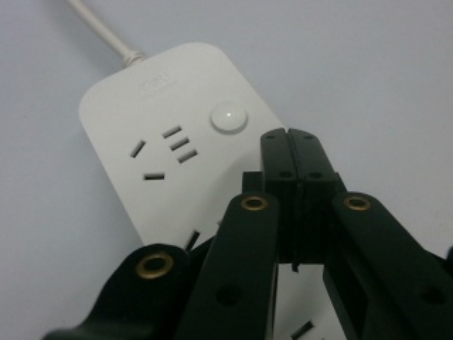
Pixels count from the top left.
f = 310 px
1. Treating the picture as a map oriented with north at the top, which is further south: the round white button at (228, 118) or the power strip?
the power strip
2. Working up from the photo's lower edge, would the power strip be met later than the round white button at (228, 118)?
no
